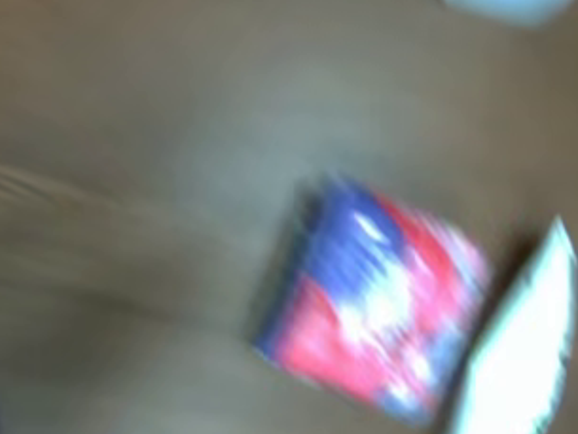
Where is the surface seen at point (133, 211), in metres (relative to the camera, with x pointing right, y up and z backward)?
(-0.108, 0.004, -0.431)

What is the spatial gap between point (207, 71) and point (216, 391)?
0.229 metres

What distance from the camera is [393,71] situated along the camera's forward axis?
0.462 m

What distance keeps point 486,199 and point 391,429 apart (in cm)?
19.0

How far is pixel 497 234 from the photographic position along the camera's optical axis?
482mm

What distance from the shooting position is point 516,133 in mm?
483

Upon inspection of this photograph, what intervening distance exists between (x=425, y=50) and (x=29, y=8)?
0.943 ft

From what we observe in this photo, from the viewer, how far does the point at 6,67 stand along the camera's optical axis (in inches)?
16.23

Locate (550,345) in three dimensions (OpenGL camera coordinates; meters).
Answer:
(0.184, -0.090, -0.434)

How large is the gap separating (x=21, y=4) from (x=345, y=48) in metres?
0.229

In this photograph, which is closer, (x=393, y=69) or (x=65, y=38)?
(x=65, y=38)

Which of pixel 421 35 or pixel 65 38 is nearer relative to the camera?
pixel 65 38

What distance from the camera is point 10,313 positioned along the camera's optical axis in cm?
41.9

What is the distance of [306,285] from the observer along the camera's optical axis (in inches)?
15.66

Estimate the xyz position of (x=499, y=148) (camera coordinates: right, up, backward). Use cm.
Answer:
(16.6, 5.4, -48.1)

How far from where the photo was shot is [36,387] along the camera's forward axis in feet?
1.389

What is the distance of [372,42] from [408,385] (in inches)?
9.79

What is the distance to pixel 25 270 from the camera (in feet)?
1.376

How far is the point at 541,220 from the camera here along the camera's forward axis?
489 mm

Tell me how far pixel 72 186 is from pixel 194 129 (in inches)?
3.61

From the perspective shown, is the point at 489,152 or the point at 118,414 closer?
the point at 118,414

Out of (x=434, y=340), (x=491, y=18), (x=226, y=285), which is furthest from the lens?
(x=491, y=18)

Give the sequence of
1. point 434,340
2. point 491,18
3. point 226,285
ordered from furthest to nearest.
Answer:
point 491,18 > point 226,285 > point 434,340
